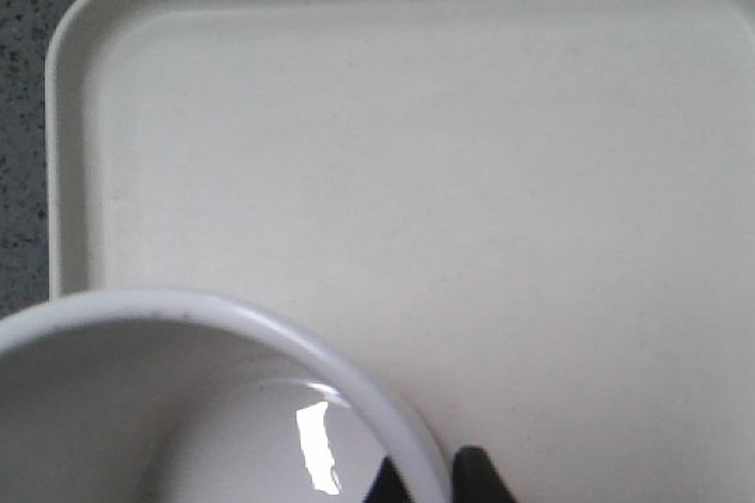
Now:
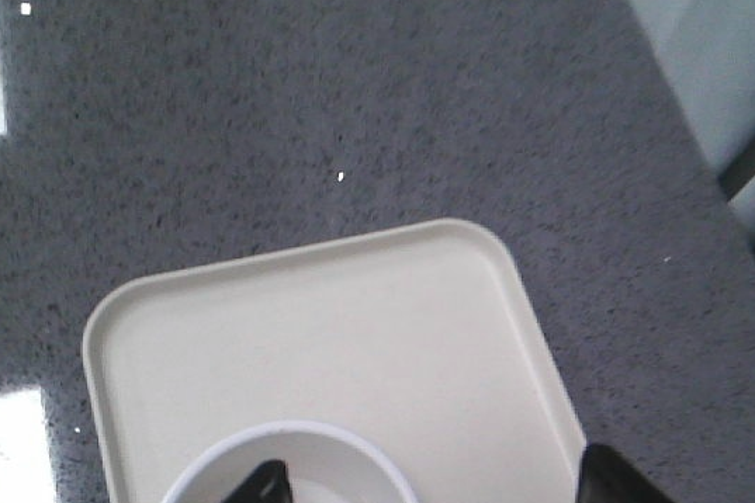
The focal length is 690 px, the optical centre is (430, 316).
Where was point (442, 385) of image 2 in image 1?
[629, 235]
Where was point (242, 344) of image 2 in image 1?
[310, 105]
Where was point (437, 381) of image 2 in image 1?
[623, 227]
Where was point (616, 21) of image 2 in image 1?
out of view
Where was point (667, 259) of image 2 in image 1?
out of view
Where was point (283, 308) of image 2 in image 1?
[386, 56]
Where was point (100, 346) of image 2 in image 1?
[80, 67]
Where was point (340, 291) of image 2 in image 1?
[487, 44]
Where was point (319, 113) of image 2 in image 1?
out of view
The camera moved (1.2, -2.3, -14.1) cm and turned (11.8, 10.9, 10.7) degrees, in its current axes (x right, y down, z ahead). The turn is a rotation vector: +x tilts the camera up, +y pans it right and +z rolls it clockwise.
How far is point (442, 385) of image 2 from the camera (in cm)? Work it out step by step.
Match in image 1: (629, 235)
Lens distortion: small
Without the rotation = (629, 235) rotated by (-11.8, -10.9, -10.7) degrees = (488, 355)
Disparity in x = 488 - 442 = 46 px
Pixels from centre = 488 - 430 = 58 px
Depth = (focal length × move right - pixels from centre × move ahead) / disparity = (690 × 1.2 - 58 × (-14.1)) / 46 = (828 - (-817.8)) / 46 = 1645.8 / 46 = 35.8 cm
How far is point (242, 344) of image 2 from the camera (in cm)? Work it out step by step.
Match in image 1: (310, 105)
Lens distortion: small
Without the rotation = (310, 105) rotated by (-11.8, -10.9, -10.7) degrees = (151, 284)
Disparity in x = 151 - 242 = -91 px
Pixels from centre = 151 - 430 = -279 px
Depth = (focal length × move right - pixels from centre × move ahead) / disparity = (690 × 1.2 - (-279) × (-14.1)) / (-91) = (828 - 3933.9) / (-91) = -3105.9 / (-91) = 34.1 cm
